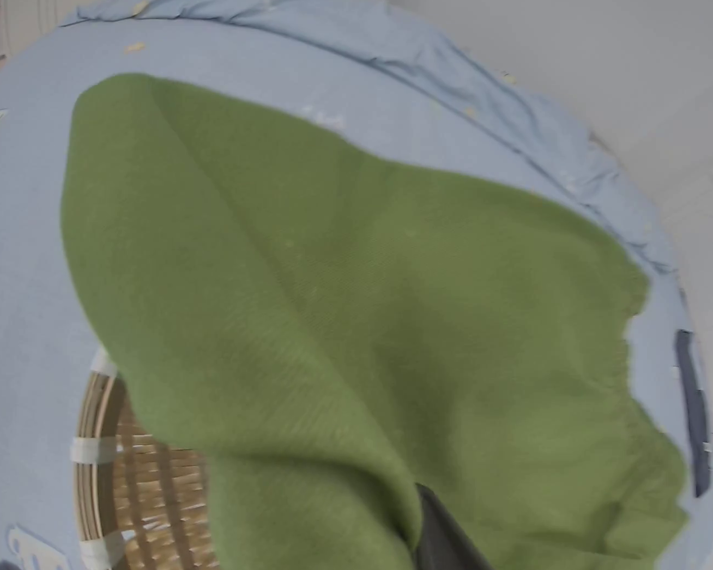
- Give the depth of the surface at 434,143 relative to the camera. Give it in m. Round it.
= 0.34
- Could you tell me how far apart the surface at 593,156 and the surface at 593,212 really are? Give it in m. Round it.
= 0.16
- From the camera's point of view, which is nearer: the surface at 593,156 or the surface at 496,123?
= surface at 496,123
- What's the straight distance from the surface at 455,94 over to the surface at 602,111? Give it in m. Round it.
= 1.42
